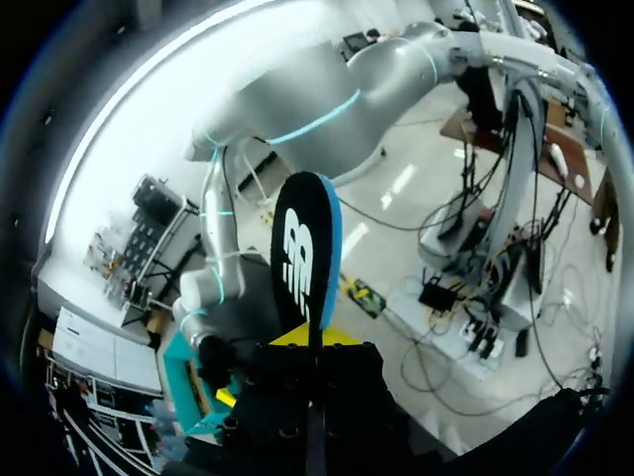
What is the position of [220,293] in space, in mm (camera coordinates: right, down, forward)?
(-248, 127, 484)

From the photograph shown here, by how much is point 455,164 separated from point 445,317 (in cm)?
136.5

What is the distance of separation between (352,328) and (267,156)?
2.832 meters

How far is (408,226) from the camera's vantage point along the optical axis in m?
1.435

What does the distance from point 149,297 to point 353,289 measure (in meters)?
2.619

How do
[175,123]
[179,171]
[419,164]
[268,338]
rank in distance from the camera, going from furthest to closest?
1. [179,171]
2. [175,123]
3. [419,164]
4. [268,338]

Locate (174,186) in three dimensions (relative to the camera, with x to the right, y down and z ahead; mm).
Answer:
(-1970, -778, 2324)

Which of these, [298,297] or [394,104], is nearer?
[298,297]

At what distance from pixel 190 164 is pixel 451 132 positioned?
2.901 metres

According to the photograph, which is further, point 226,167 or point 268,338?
point 268,338

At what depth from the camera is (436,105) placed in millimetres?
2004

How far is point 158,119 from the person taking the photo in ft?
5.697

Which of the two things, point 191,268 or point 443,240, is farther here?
point 191,268

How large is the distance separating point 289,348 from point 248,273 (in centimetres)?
82.8

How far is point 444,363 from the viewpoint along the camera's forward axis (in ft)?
2.769

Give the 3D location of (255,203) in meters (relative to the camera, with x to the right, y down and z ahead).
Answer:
(-0.849, -0.536, 2.717)

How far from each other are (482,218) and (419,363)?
0.864 meters

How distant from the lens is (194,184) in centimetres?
250.8

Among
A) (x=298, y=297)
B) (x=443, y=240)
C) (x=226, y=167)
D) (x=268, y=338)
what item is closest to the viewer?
(x=298, y=297)

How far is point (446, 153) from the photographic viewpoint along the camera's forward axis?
1.587 meters

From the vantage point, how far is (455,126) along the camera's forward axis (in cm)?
71.6

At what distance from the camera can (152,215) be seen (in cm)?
197.3

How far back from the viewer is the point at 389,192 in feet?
5.517
